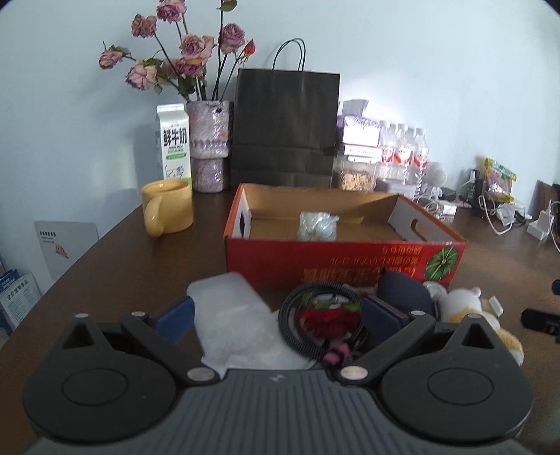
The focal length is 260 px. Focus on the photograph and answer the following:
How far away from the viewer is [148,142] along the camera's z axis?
715 mm

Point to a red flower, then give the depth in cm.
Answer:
(326,317), 22.1 cm

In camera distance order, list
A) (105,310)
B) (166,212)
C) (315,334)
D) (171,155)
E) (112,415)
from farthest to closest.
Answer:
(171,155) > (166,212) > (105,310) > (315,334) > (112,415)

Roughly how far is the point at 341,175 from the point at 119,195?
28.53 inches

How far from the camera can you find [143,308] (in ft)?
0.87

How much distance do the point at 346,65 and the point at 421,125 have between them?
305 millimetres

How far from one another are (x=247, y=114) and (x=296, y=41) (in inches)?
10.69

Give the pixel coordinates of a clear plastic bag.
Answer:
(231, 315)

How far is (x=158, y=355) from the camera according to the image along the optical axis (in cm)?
6.5

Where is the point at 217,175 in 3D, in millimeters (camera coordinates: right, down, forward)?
(-160, -151, 664)

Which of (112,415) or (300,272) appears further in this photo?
(300,272)

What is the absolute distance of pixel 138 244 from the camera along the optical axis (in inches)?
15.65

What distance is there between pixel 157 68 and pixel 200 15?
0.814 feet

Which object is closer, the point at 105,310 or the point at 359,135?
the point at 105,310

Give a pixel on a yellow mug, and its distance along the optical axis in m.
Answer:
(168, 207), 0.420 m

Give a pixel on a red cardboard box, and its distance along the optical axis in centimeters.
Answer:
[266, 259], 29.0 centimeters

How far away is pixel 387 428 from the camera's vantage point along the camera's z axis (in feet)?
0.13

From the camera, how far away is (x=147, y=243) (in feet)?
1.32

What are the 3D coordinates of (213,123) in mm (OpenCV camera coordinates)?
(-159, -270, 588)

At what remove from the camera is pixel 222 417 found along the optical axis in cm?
4.4

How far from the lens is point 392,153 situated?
0.69 meters
